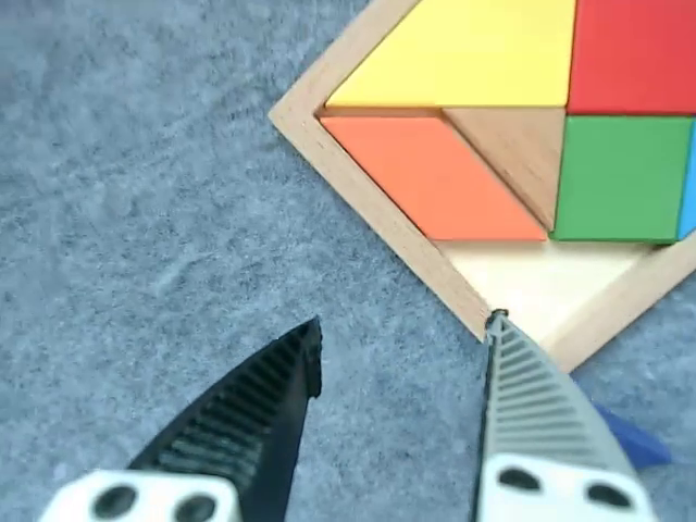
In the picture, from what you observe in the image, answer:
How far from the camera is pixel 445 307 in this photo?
0.529 feet

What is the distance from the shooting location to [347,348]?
0.542 feet

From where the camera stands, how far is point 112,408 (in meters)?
0.173

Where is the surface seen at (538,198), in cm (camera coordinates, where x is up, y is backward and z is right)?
(1.8, -14.4, 5.6)

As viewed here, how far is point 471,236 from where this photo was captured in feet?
0.483

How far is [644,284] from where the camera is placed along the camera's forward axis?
0.485 feet

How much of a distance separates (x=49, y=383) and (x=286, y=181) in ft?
0.362

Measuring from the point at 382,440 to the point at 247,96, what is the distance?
122 mm

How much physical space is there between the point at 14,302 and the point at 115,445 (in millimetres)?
61

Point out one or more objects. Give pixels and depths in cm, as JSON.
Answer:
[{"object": "plain wooden triangle", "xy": [517, 147], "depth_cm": 14.2}, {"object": "square wooden tray", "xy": [364, 190], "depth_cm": 15.2}, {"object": "grey carpeted bench", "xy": [143, 196], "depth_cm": 16.0}, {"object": "orange parallelogram", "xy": [435, 179], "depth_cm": 14.6}, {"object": "green square", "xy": [614, 179], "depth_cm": 14.1}, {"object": "yellow triangle", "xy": [479, 56], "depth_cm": 13.8}]

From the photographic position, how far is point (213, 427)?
0.294 feet

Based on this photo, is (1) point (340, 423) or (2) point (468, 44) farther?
(1) point (340, 423)

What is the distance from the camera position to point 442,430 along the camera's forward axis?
6.62 inches

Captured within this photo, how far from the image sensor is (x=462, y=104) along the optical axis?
14.1 cm

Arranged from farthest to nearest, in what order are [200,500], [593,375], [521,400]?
[593,375]
[521,400]
[200,500]

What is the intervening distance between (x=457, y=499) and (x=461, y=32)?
151 millimetres

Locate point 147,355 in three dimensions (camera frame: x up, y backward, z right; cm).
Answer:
(-3.2, -17.0, -6.9)

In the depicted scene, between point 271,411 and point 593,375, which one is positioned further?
point 593,375
